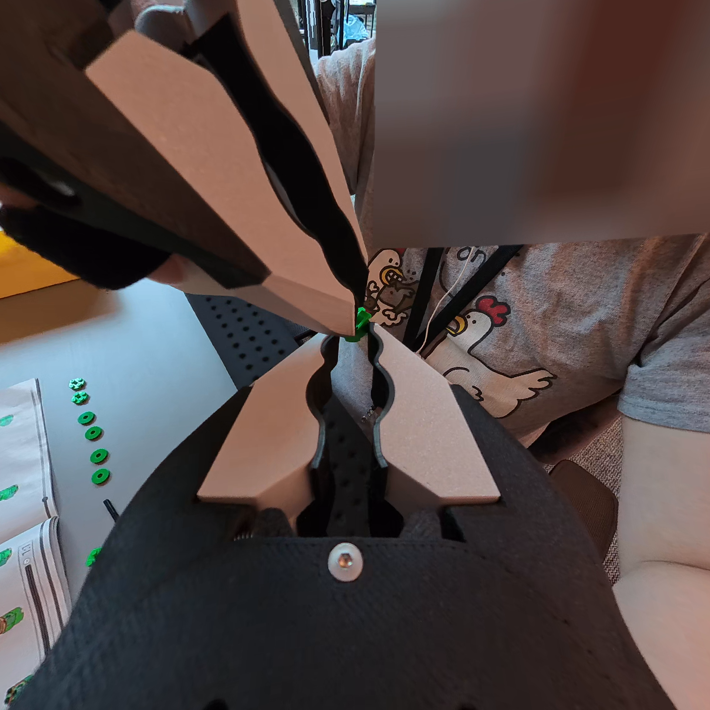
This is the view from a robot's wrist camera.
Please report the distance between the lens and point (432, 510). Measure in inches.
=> 2.5
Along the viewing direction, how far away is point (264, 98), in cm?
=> 7.4
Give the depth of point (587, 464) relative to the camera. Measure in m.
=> 1.122
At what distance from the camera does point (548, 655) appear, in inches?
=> 1.6
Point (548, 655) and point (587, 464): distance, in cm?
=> 142.5
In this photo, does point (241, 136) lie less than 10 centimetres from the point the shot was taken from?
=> yep
